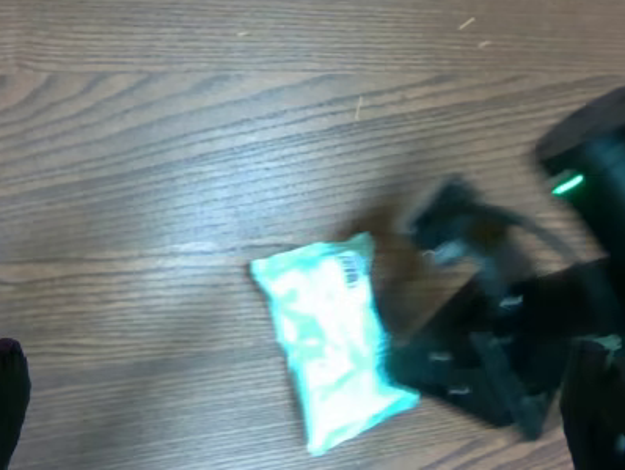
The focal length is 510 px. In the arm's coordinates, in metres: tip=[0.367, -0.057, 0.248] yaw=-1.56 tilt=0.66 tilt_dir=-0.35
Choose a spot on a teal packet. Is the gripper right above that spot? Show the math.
Teal packet: pixel (313, 280)
Going straight down, the gripper lands at: (181, 297)
Offset right in the picture ≈ 0.088 m
Offset up in the picture ≈ 0.012 m
Picture right, in the arm's axes = (cos(yaw), sin(yaw)) = (cos(-1.56), sin(-1.56)) = (0.011, -1.000)
Picture up, in the arm's axes = (-sin(yaw), cos(yaw)) = (1.000, 0.011)
Move = offset right × picture right + offset up × picture up = 0.088 × (0.011, -1.000) + 0.012 × (1.000, 0.011) = (0.013, -0.088) m
New position = tip + move = (0.367, -0.057) + (0.013, -0.088) = (0.380, -0.145) m
Distance to move = √(0.013² + (-0.088)²) = 0.089 m
Lined up (within 0.02 m)? 0.089 ≥ 0.02, so no
